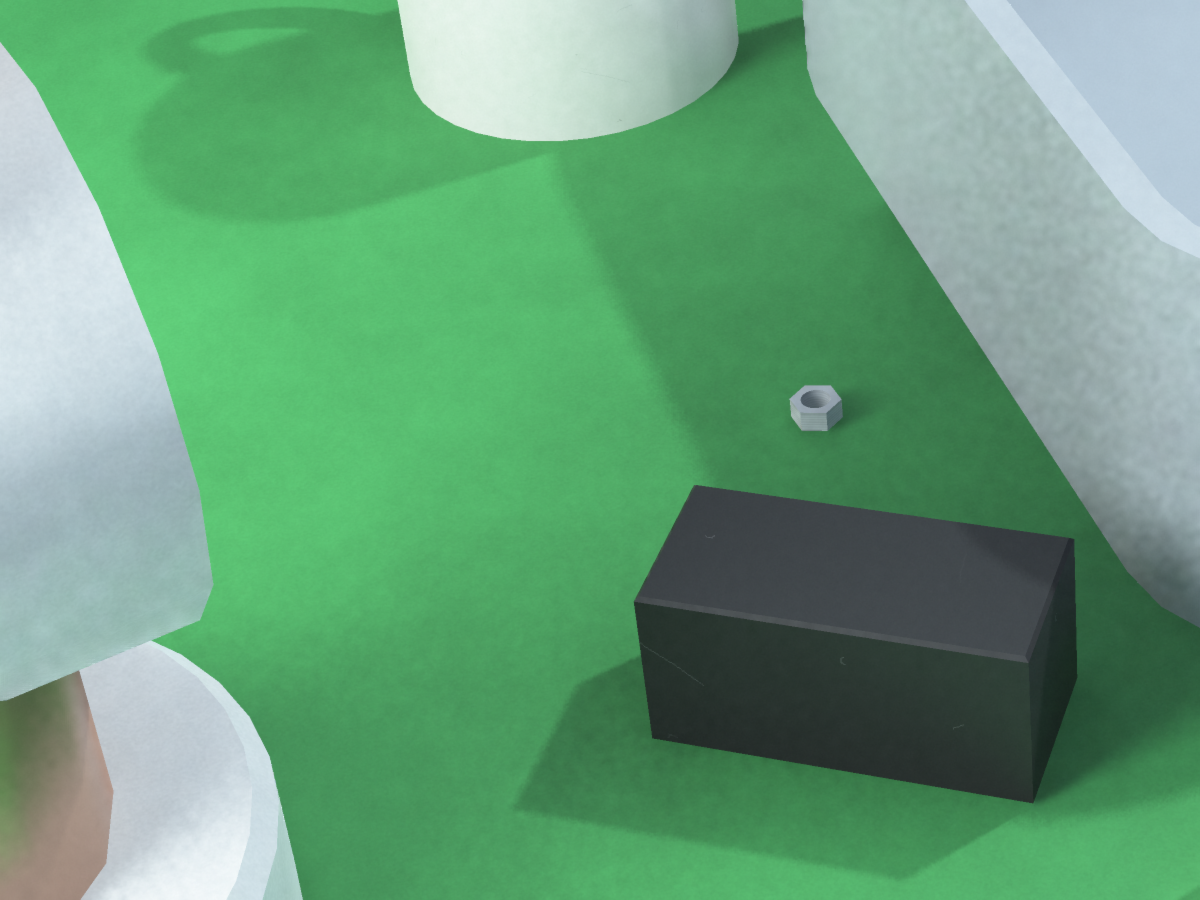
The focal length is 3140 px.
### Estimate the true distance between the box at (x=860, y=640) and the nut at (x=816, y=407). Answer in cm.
Approx. 11.9 centimetres

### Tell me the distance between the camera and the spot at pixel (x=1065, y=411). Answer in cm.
Approx. 63.6 centimetres

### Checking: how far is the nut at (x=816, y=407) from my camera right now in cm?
Approx. 67.5 centimetres

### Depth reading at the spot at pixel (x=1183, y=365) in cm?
Approx. 57.2 centimetres

